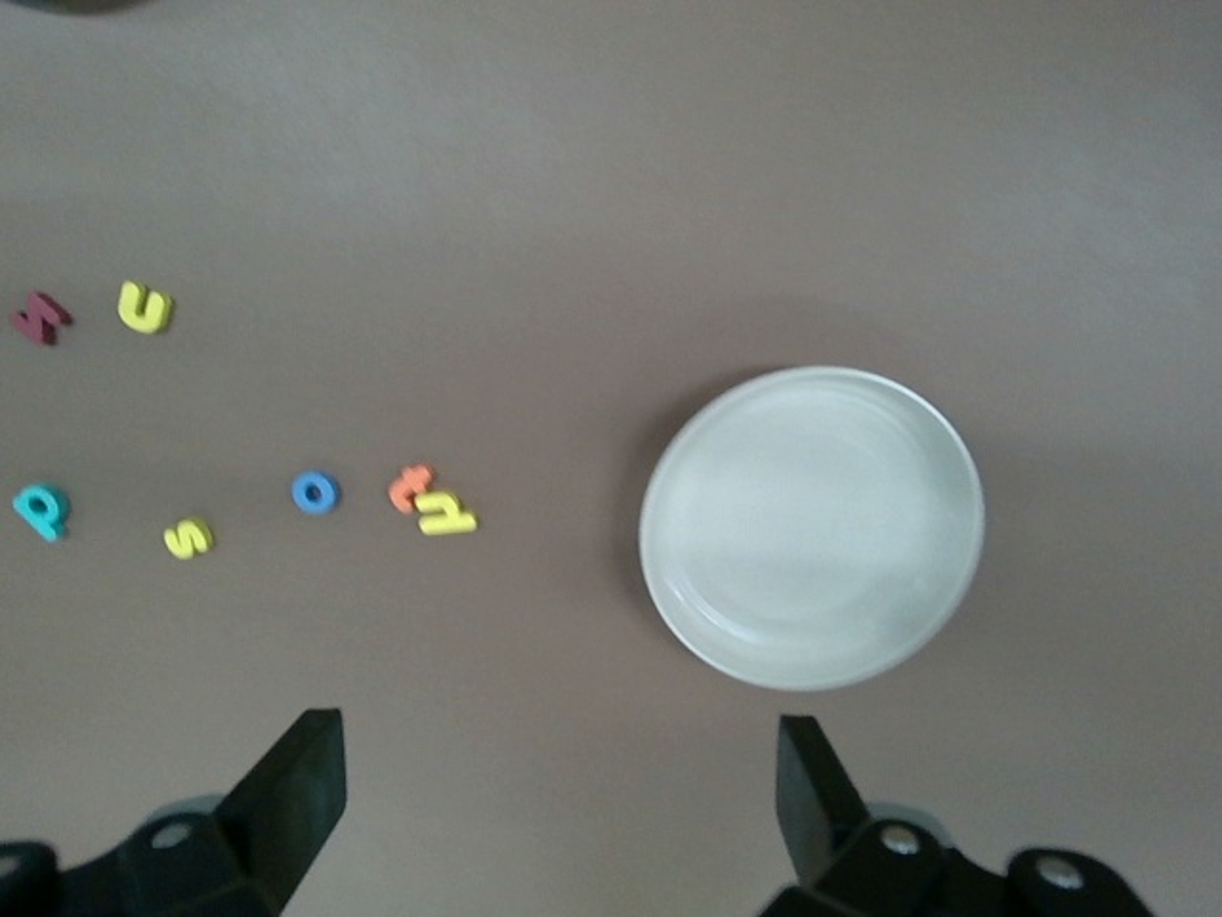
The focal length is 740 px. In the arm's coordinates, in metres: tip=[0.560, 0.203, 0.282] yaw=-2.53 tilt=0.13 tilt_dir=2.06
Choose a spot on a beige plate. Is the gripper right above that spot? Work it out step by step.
Beige plate: pixel (810, 526)
Going straight down, the gripper lands at: (600, 444)
Error right in the image ≈ 0.126 m
Error up in the image ≈ -0.050 m
Image right, in the arm's axes = (cos(yaw), sin(yaw)) = (cos(-2.53), sin(-2.53)) = (-0.819, -0.574)
Image up, in the arm's axes = (-sin(yaw), cos(yaw)) = (0.574, -0.819)
Move = error right · image right + error up · image up = 0.126 · (-0.819, -0.574) + (-0.050) · (0.574, -0.819) = (-0.132, -0.031) m
Target = tip + move = (0.560, 0.203) + (-0.132, -0.031) = (0.428, 0.172) m
Length of the move = √((-0.132)² + (-0.031)²) = 0.136 m
Lined up (within 0.02 m)? 0.136 ≥ 0.02, so no
